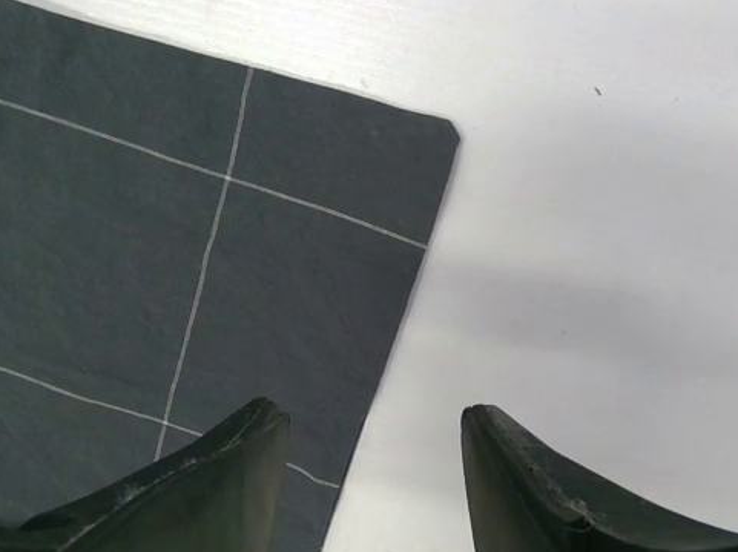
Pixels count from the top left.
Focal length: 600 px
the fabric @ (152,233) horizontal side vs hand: left
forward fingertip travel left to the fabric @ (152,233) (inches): 3.4
